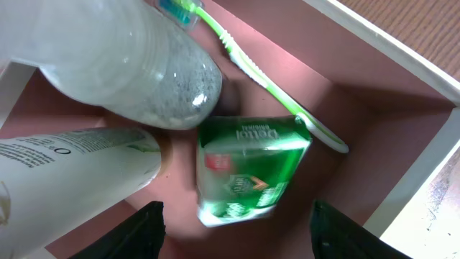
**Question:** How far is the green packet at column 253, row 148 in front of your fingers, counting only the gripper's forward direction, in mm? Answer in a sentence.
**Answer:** Along the tool axis, the green packet at column 253, row 148 sits beyond the tool tip by 36 mm.

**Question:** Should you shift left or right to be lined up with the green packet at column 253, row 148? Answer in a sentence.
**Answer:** Compared with the jaws, the green packet at column 253, row 148 is off to the right.

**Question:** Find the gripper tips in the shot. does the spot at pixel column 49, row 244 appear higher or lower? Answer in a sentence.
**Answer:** The spot at pixel column 49, row 244 is lower in the shot.

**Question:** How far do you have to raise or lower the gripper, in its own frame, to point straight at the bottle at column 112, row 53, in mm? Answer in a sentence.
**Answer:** The up/down offset of the bottle at column 112, row 53 from the tool axis, in the gripper's frame, is 61 mm up.

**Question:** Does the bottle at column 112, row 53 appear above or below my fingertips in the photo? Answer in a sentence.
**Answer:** The bottle at column 112, row 53 appears above the fingertips in the photo.

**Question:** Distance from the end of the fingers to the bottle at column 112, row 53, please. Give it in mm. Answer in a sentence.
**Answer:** The straight-line distance between the gripper tips and the bottle at column 112, row 53 is 72 mm.

